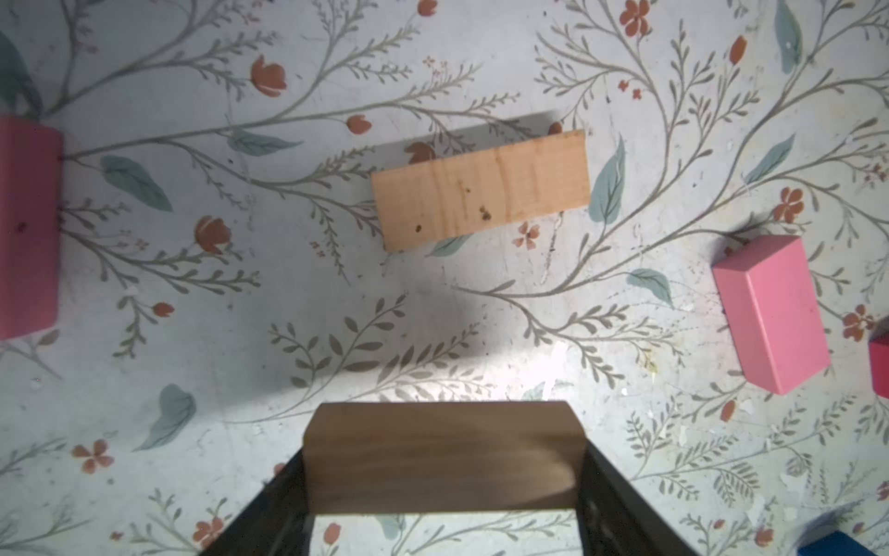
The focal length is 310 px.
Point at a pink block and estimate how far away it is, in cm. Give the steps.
Pixel: (764, 281)
Endpoints: (752, 240), (794, 387)
Apparent size = √((794 − 752)² + (387 − 240)²) = 153 px
Physical size ≈ 6.4 cm
Depth = focal length × physical size / apparent size = 310 × 6.4 / 153 = 13.0 cm
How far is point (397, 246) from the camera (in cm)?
10.4
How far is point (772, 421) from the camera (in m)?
0.159
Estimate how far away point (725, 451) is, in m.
0.158
